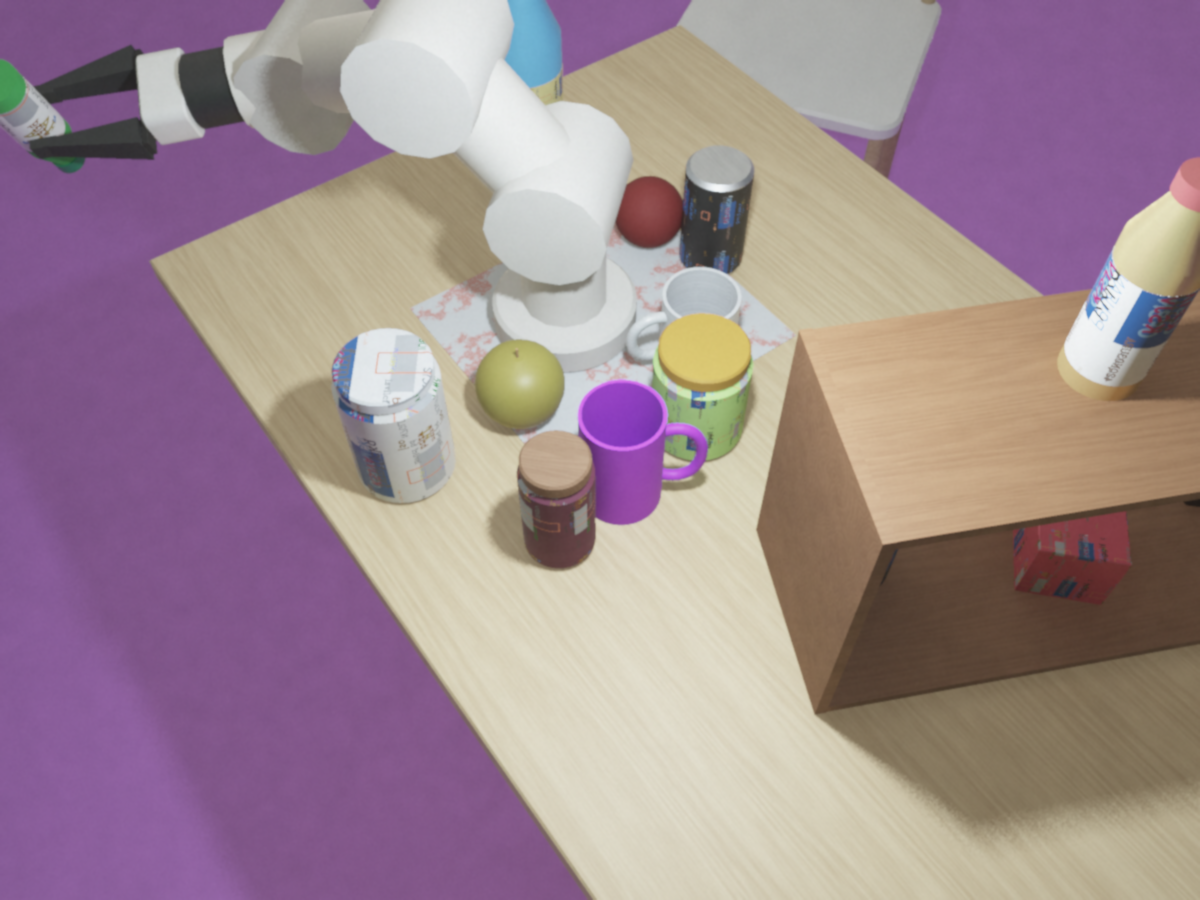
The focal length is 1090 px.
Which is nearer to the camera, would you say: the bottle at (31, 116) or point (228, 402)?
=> the bottle at (31, 116)
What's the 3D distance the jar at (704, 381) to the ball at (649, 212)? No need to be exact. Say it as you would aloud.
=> eleven inches
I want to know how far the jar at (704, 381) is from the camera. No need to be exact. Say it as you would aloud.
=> thirty-five inches
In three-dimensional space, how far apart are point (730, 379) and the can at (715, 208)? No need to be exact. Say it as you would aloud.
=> nine inches
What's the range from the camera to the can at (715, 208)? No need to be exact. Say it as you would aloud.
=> forty-one inches
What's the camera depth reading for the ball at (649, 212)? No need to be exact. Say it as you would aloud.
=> forty-three inches
